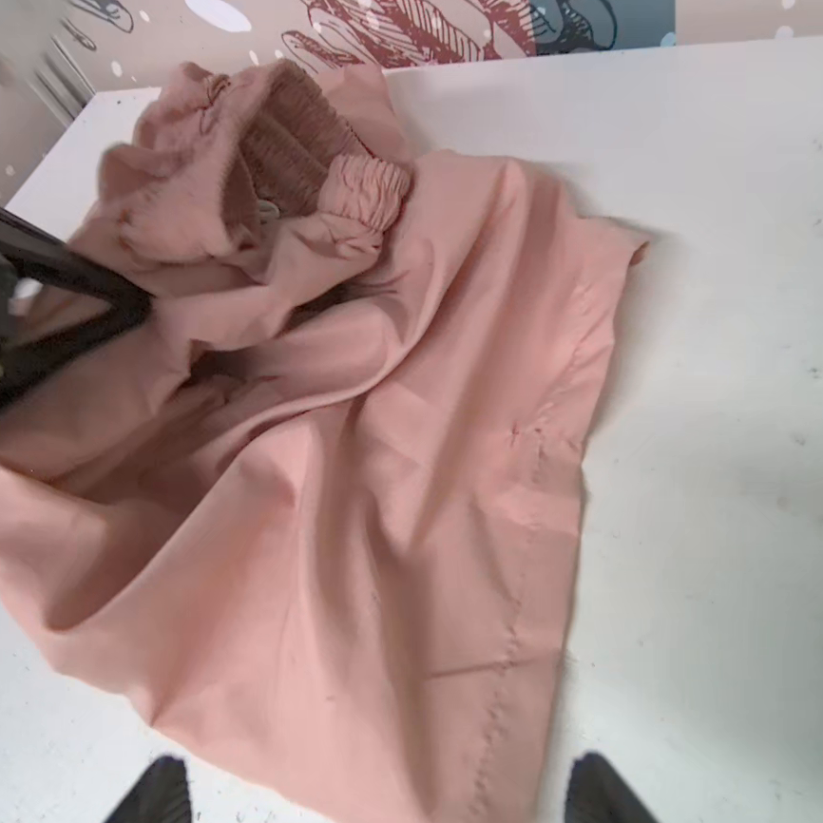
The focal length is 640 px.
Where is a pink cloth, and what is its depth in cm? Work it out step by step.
Position in the image: (270, 513)
Opposite edges: (189, 749), (486, 158)
Span in pixels = sqrt((486 - 189)^2 + (749 - 158)^2) = 661 px
True span: about 26.8 cm
Distance = focal length * true span / span in pixels = 640 * 26.8 / 661 = 25.9 cm
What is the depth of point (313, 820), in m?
0.239
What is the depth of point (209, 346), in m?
0.276
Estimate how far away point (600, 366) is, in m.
0.266
